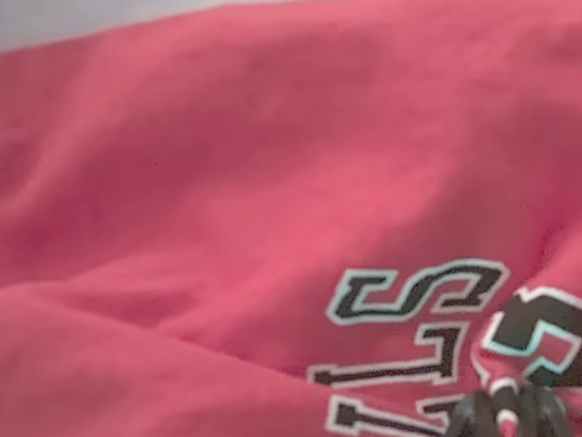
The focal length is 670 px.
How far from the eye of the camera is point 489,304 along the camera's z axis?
10.2cm

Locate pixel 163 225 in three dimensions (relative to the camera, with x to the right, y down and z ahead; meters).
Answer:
(-0.020, 0.002, 0.123)

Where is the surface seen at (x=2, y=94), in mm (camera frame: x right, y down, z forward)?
(-46, -19, 134)

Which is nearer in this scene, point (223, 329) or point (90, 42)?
point (223, 329)

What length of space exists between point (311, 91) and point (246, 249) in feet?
0.089

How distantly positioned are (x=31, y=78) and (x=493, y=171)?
0.079 meters

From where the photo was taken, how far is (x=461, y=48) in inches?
4.23

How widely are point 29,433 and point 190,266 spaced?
3.4cm

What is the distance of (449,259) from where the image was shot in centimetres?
10.2

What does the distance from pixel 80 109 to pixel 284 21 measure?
0.036m

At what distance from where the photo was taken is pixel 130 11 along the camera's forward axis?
0.428 ft

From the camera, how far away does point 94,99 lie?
5.00 inches

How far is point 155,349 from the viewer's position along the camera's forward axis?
0.107 meters

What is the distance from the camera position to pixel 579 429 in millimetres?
84

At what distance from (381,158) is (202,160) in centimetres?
3.0

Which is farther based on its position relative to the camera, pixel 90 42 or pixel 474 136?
pixel 90 42

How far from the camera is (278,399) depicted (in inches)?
3.84

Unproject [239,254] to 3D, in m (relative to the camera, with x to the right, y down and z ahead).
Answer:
(-0.008, 0.006, 0.115)

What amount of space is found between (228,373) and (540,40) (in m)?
0.069

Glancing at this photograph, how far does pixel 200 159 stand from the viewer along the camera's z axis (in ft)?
0.398

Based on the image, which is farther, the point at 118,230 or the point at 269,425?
the point at 118,230
